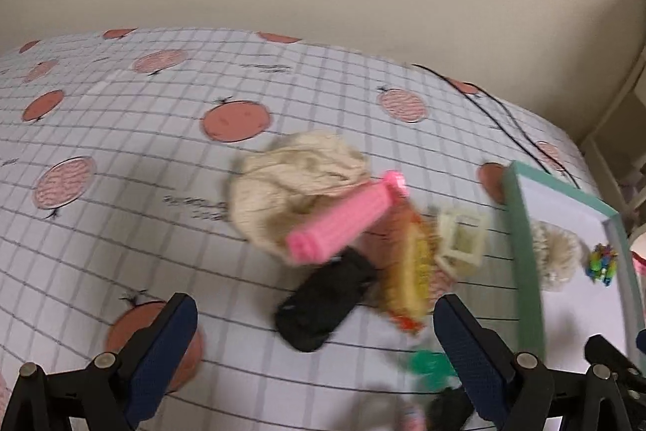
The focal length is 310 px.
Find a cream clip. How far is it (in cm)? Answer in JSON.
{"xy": [462, 240], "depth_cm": 21.3}
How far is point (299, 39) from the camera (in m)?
0.405
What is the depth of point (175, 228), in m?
0.210
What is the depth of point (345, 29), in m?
0.417
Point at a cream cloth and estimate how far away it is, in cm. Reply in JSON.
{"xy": [295, 178], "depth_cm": 20.7}
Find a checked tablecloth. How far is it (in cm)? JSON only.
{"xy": [81, 138], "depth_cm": 24.5}
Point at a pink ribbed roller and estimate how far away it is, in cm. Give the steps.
Location: (340, 220)
Edges: (336, 201), (360, 235)
Apparent size = sqrt((360 - 336)^2 + (235 - 201)^2) = 42 px
Actual size ≈ 2.5 cm
Distance from the camera = focal length * actual size / apparent size = 310 * 2.5 / 42 = 18.5 cm
